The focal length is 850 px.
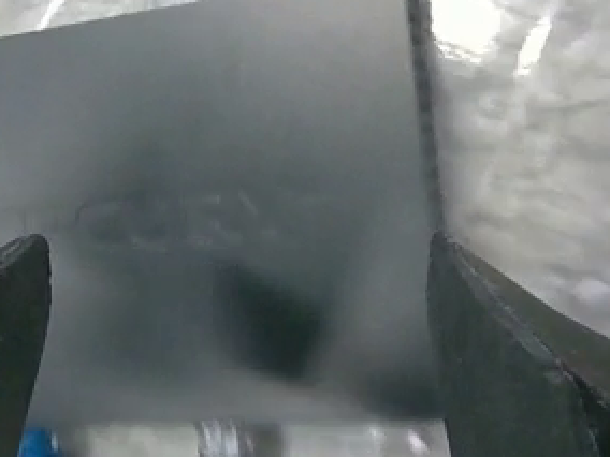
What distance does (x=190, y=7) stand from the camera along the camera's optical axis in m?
0.19

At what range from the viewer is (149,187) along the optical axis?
0.649 feet

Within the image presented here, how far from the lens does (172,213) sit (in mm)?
197

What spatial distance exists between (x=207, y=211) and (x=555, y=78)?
8.6 centimetres

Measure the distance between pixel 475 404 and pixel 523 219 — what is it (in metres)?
0.09

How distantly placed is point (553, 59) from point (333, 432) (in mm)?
107

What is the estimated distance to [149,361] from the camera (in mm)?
204

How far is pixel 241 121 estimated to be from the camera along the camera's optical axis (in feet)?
0.62

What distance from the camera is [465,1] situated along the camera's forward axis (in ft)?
0.65

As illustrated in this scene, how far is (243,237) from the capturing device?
19.3 cm

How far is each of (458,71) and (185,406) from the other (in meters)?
0.10

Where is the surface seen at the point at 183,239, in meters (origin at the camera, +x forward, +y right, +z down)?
(0.197, -0.028, 0.002)

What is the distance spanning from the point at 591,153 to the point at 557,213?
0.02 meters

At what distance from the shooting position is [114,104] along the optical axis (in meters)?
0.20

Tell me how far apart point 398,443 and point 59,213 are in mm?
101

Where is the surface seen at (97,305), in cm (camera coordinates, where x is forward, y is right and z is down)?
(20.6, -5.1, 1.9)

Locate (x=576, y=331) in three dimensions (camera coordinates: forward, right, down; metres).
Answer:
(0.103, 0.032, 0.012)

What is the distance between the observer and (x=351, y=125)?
0.600 feet
